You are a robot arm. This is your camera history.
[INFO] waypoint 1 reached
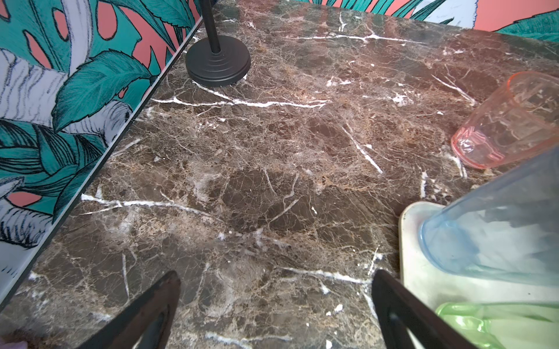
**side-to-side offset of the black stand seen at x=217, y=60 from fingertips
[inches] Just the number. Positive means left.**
3.6

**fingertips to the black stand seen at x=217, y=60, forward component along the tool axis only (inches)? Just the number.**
12.4

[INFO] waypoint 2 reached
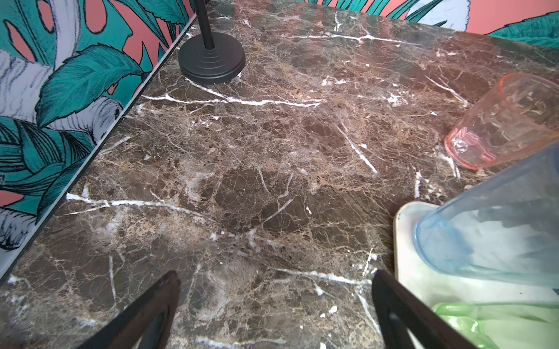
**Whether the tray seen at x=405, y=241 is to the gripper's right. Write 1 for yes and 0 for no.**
1

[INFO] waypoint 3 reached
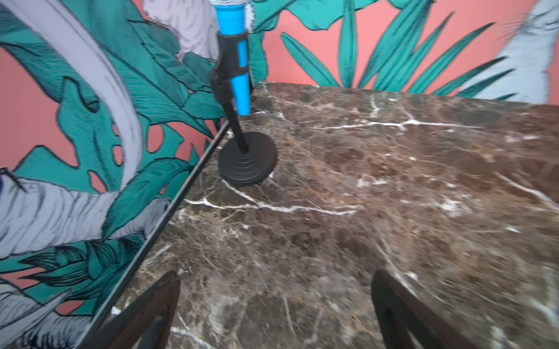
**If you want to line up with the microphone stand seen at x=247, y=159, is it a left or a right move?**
left

